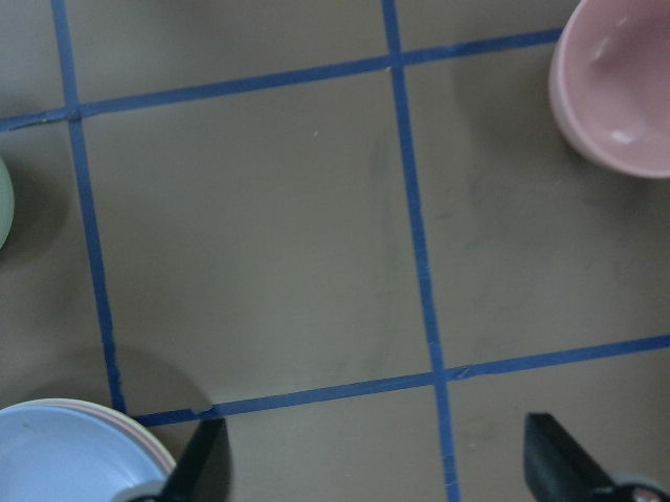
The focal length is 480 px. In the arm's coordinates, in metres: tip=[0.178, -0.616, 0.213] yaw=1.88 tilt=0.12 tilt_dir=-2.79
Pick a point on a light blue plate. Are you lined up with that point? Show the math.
Light blue plate: at (61, 454)
Going straight down, the gripper lands at: (356, 333)
Offset right in the image ≈ -0.224 m
Offset up in the image ≈ -0.086 m
Image right, in the arm's axes = (cos(yaw), sin(yaw)) = (cos(1.88), sin(1.88)) = (-0.304, 0.953)
Image up, in the arm's axes = (-sin(yaw), cos(yaw)) = (-0.953, -0.304)
Move = offset right × image right + offset up × image up = -0.224 × (-0.304, 0.953) + (-0.086) × (-0.953, -0.304) = (0.150, -0.187) m
Goal = tip + move = (0.178, -0.616) + (0.150, -0.187) = (0.328, -0.803) m
Distance to move = √(0.150² + (-0.187)²) = 0.240 m
Lined up (within 0.02 m)? 0.240 ≥ 0.02, so no
